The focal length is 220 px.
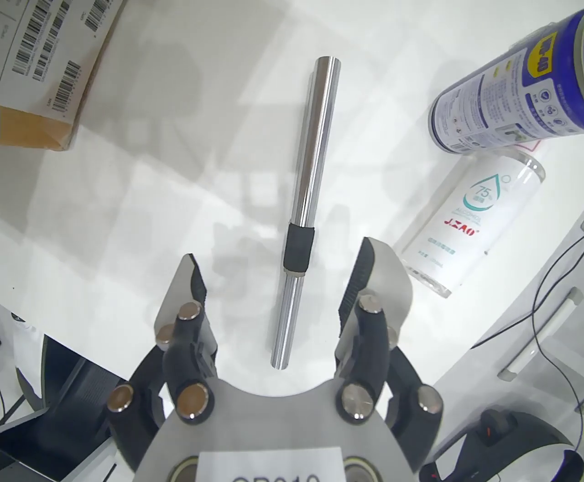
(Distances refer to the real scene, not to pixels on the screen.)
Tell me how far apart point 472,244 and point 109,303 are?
283 millimetres

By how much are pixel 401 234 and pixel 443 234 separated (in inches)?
1.33

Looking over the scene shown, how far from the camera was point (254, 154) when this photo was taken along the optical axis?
0.158 metres

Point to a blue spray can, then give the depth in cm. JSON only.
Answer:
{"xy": [511, 91], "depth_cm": 8.4}

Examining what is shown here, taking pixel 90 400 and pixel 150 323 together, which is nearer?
pixel 150 323

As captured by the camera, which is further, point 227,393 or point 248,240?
point 248,240

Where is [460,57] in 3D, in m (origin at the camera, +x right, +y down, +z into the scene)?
(0.120, -0.126, 0.135)

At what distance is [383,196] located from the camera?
0.161 metres

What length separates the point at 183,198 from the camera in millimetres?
168

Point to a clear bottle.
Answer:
[470, 222]

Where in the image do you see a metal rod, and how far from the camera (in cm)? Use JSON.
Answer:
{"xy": [308, 172], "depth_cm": 14.8}

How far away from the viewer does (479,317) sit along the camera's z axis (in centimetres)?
18.2

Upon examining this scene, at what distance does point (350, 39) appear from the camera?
0.136 metres

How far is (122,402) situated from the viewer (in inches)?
2.55

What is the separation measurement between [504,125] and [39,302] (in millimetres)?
368

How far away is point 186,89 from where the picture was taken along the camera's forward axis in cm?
14.9

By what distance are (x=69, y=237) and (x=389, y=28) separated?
0.290 m

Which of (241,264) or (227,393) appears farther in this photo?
(241,264)

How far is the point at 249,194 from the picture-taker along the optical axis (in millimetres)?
166

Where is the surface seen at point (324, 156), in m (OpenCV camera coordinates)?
(0.027, -0.058, 0.150)
